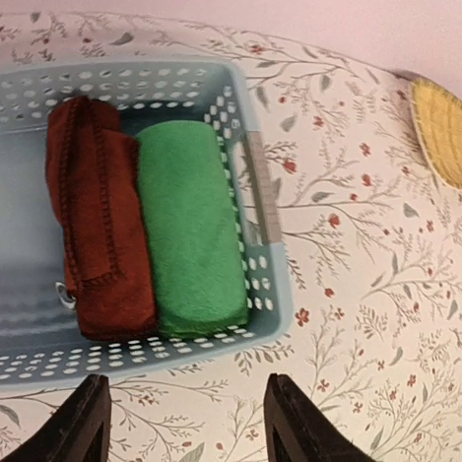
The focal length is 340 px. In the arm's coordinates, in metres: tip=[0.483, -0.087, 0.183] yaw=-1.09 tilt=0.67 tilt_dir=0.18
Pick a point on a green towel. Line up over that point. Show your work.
Green towel: pixel (182, 183)
Spot straight below the gripper: (146, 333)
Offset right in the image ≈ 0.023 m
Offset up in the image ≈ 0.101 m
Image right, in the arm's axes = (cos(yaw), sin(yaw)) = (cos(-1.09), sin(-1.09)) = (0.462, -0.887)
Image up, in the arm's axes = (-sin(yaw), cos(yaw)) = (0.887, 0.462)
Move = offset right × image right + offset up × image up = 0.023 × (0.462, -0.887) + 0.101 × (0.887, 0.462) = (0.100, 0.026) m
New position = tip + move = (0.483, -0.087) + (0.100, 0.026) = (0.583, -0.061) m
Distance to move = √(0.100² + 0.026²) = 0.103 m
Lined up before moving (within 0.02 m)? 0.103 ≥ 0.02, so no
